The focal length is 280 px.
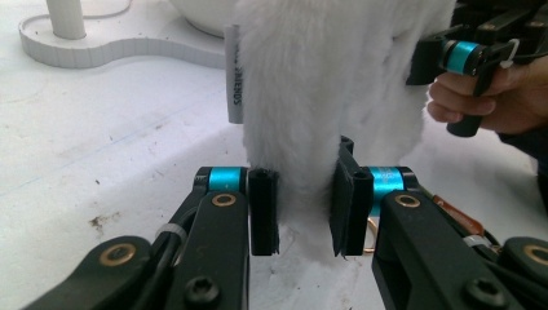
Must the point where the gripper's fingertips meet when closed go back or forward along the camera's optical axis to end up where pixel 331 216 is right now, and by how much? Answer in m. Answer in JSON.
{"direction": "back", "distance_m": 0.017}

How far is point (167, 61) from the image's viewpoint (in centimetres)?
25.0

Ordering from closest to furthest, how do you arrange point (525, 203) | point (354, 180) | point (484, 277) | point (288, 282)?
point (484, 277) < point (354, 180) < point (288, 282) < point (525, 203)

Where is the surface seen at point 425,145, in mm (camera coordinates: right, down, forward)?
(158, -10, 290)

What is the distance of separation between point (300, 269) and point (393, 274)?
0.082 metres

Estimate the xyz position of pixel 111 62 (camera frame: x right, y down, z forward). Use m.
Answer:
(-0.131, -0.075, 0.225)

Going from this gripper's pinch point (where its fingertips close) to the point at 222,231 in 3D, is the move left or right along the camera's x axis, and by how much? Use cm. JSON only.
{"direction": "left", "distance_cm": 2.1}

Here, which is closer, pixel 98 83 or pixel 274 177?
pixel 274 177

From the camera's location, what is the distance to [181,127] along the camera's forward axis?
0.648 ft

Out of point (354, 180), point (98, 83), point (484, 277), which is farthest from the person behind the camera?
point (98, 83)

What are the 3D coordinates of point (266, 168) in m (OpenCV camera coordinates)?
(-0.002, 0.005, 0.095)

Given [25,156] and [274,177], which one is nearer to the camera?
[274,177]

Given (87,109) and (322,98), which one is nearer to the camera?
(322,98)

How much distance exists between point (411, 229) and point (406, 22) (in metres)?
0.106

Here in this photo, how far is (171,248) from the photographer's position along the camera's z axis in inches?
2.54

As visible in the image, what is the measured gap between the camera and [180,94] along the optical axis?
22.3 centimetres

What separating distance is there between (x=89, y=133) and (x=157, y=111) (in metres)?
0.046

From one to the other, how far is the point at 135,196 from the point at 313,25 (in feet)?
0.413

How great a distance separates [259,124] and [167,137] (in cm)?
11.5

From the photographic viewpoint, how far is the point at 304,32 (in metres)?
0.079

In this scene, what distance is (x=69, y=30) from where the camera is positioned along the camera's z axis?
0.205 m

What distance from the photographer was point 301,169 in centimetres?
9.2

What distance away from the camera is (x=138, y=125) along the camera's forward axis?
0.609 ft

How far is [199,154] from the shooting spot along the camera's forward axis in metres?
0.185

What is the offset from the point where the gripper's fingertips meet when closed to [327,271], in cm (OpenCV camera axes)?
(2.0, 5.6, 3.9)

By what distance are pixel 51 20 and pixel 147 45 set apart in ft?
0.218

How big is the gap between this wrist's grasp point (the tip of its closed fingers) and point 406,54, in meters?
0.088
